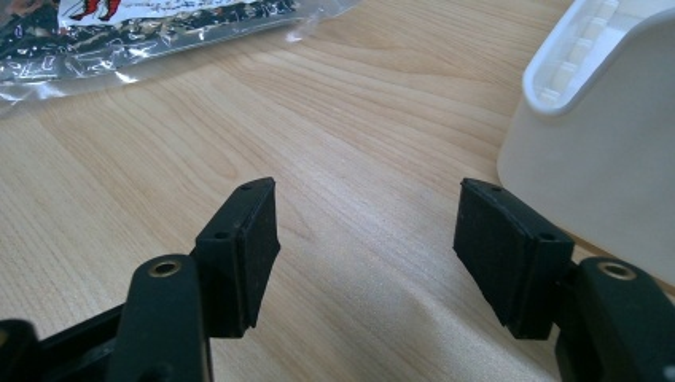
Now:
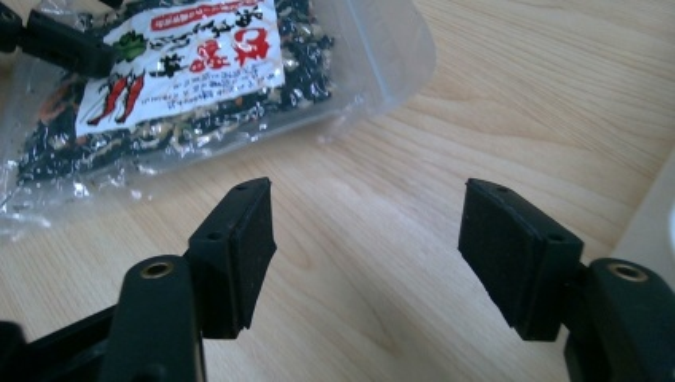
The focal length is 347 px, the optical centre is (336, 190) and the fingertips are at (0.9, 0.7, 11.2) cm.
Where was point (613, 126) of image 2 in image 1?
[511, 66]
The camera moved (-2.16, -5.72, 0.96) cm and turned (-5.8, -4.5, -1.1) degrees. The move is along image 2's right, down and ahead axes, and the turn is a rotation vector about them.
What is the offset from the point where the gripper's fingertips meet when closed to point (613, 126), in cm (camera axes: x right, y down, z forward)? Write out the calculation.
Match in image 1: (511, 66)
Lens distortion: small
Without the rotation = (511, 66) rotated by (5.8, 4.5, 1.1) degrees = (558, 22)
Parallax in y = 22 - 126 = -104 px
Pixels from centre = 22 - 190 = -168 px
Depth = (focal length · move down - pixels from centre · move ahead) / parallax = (347 · (-5.72) - (-168) · 0.96) / (-104) = (-1984.84 - (-161.28)) / (-104) = -1823.56 / (-104) = 17.5 cm
Right of the camera = (x - centre x) · depth / focal length = (613 - 336) · 17.5 / 347 = 14.0 cm
Down from the camera = (y - centre y) · depth / focal length = (126 - 190) · 17.5 / 347 = -3.2 cm
From the fingertips = (right, down, depth) - fingertips = (14.0, -3.2, 17.5) - (0.9, 0.7, 11.2) = (13.1, -3.9, 6.3) cm
If I closed now, would that point be between the fingertips? no
